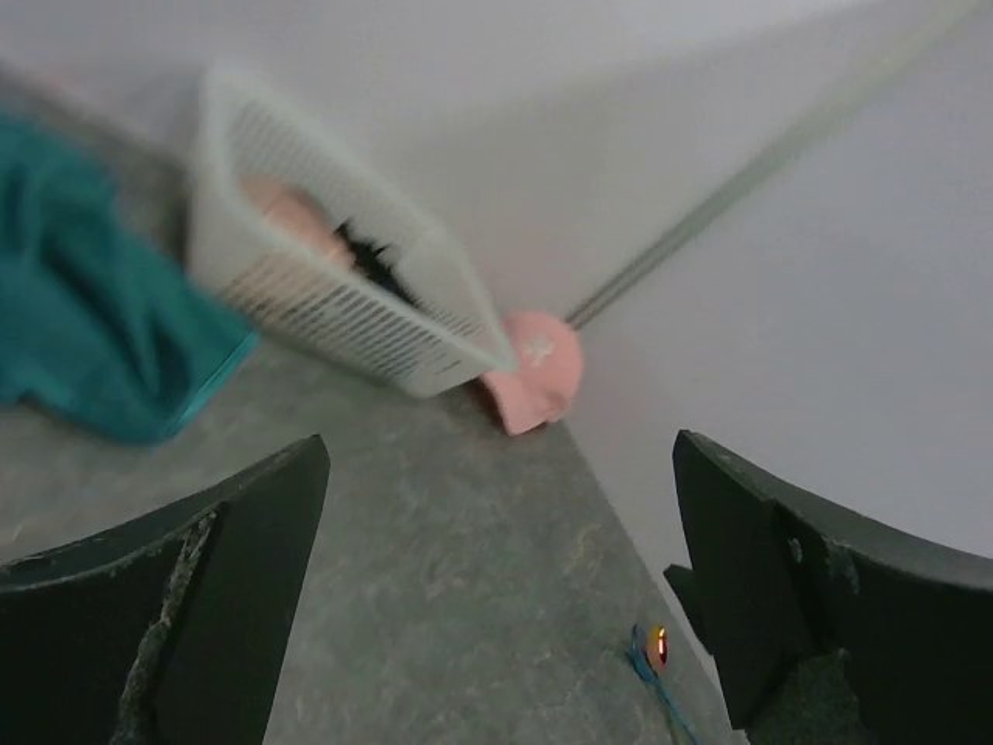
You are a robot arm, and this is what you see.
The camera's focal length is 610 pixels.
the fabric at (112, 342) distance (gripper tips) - 30.4 cm
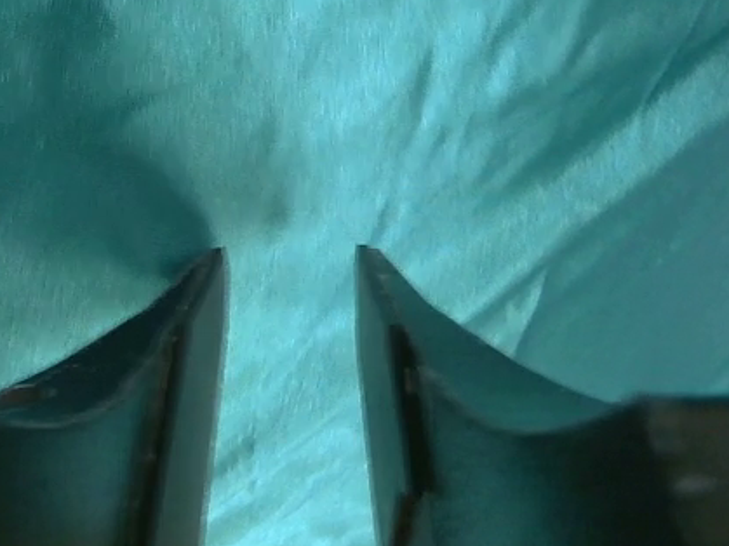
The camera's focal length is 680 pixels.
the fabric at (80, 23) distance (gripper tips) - 6.7 cm
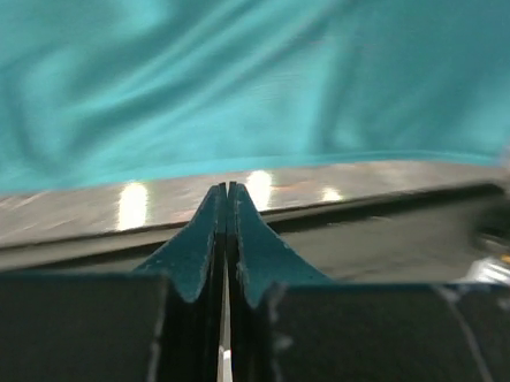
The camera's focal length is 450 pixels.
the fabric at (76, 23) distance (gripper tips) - 9.9 cm
